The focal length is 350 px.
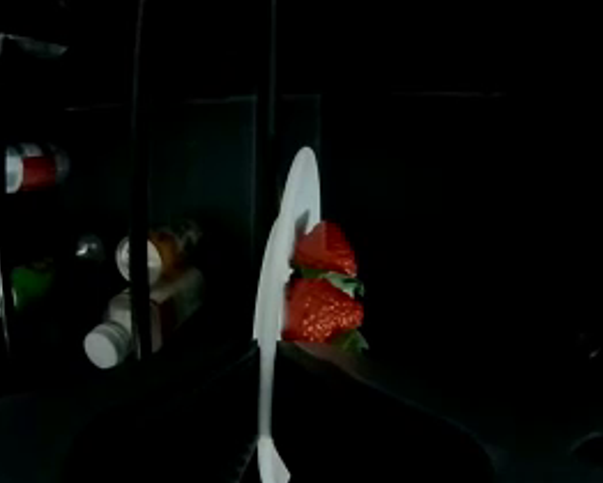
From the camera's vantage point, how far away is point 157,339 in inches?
13.63

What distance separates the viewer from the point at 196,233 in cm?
40.6

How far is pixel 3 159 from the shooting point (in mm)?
192

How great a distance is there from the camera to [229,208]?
16.30 inches

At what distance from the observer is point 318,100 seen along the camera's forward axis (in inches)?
14.25

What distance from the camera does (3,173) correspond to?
0.194 m

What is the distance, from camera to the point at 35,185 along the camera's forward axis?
1.185 feet

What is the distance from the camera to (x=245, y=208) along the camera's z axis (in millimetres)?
411
